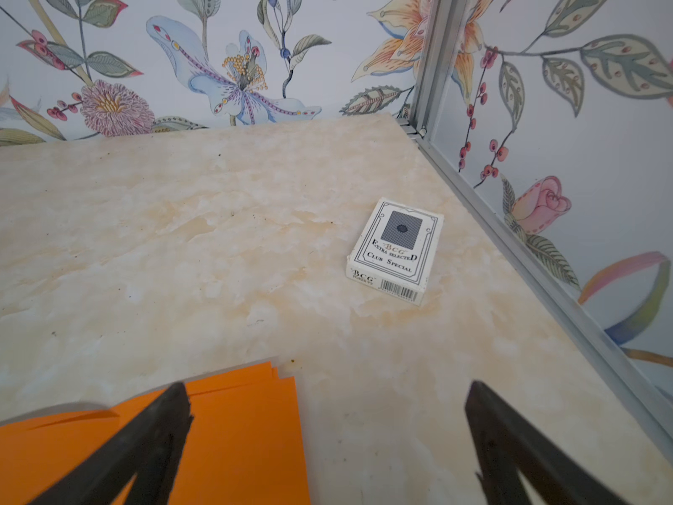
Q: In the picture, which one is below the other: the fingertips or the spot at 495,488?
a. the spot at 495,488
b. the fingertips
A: a.
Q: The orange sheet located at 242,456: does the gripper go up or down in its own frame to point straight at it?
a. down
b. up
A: a.
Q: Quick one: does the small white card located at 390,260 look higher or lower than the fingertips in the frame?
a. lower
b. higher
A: b.
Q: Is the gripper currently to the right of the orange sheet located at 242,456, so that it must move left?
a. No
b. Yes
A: b.
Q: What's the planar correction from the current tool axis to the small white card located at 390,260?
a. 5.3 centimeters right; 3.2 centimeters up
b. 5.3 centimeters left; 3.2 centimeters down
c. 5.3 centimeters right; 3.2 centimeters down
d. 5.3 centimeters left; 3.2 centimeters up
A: c.
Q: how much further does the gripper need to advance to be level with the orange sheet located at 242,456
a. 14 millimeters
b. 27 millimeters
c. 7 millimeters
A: b.
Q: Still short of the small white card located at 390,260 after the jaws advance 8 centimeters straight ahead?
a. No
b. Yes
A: b.
